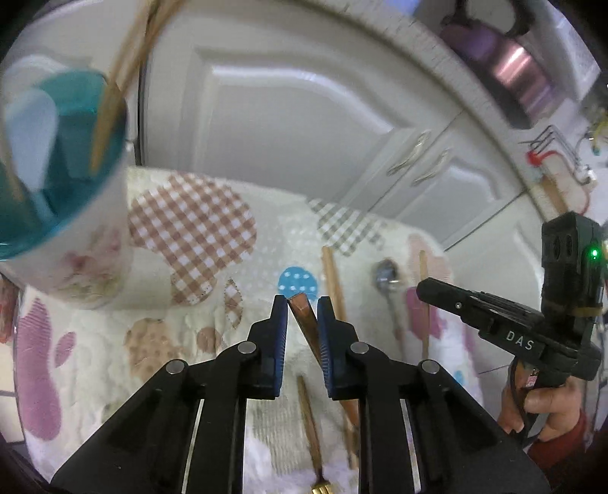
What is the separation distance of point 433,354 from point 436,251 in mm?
192

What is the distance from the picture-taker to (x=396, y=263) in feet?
0.993

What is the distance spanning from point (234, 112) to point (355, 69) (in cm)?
16.2

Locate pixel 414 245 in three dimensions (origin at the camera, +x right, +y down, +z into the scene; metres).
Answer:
(0.182, -0.005, 0.343)

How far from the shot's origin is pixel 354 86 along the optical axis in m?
0.239

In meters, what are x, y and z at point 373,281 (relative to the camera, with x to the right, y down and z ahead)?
(0.087, 0.039, 0.268)

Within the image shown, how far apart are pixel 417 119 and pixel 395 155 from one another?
0.261 ft

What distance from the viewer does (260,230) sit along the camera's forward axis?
0.772 feet

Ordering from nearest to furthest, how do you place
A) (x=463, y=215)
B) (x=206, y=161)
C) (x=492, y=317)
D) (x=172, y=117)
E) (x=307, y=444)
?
(x=492, y=317), (x=307, y=444), (x=172, y=117), (x=206, y=161), (x=463, y=215)

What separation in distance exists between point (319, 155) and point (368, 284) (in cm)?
20.8

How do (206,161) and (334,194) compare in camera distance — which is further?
(334,194)

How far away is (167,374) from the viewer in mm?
61

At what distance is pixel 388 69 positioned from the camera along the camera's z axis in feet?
0.698

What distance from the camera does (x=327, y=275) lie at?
0.797 feet

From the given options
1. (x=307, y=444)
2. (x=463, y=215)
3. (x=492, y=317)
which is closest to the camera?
(x=492, y=317)

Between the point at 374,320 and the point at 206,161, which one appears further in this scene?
the point at 206,161

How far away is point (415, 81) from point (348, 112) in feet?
0.354

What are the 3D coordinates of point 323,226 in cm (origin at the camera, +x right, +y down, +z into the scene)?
(2.7, -2.6, 27.5)

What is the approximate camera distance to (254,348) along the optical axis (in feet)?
0.254

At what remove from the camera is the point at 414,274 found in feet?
1.012

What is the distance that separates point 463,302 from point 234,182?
0.256 meters

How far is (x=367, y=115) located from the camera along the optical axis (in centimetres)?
28.0

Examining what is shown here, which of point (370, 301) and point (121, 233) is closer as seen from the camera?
point (121, 233)
